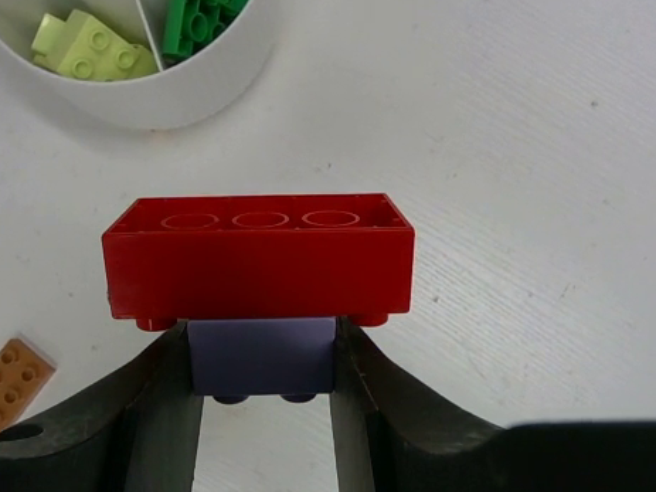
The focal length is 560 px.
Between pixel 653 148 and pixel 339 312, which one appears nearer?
pixel 339 312

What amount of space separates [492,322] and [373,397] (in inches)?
10.29

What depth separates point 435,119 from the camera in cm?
34.6

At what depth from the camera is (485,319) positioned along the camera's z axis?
333 mm

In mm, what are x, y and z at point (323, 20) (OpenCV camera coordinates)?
(-3, -141, 351)

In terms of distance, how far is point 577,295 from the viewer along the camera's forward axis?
1.105 ft

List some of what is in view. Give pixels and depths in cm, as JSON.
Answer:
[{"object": "dish", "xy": [216, 94], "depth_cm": 29.2}, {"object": "small purple lego", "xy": [259, 355], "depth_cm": 12.4}, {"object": "red lego", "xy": [258, 255], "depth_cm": 11.6}]

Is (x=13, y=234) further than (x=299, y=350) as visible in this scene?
Yes

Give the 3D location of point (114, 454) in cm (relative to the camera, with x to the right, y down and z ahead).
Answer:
(-2.7, 2.6, 6.8)

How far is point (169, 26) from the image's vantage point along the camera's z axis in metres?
0.251

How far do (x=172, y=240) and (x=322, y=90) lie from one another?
0.253 meters

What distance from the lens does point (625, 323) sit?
33.6 cm

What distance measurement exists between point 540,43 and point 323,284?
300mm

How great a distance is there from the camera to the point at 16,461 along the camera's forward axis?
0.142 ft

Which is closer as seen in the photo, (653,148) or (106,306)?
(106,306)

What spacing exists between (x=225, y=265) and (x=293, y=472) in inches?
9.43

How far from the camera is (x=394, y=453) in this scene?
57mm

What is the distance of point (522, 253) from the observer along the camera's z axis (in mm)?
339
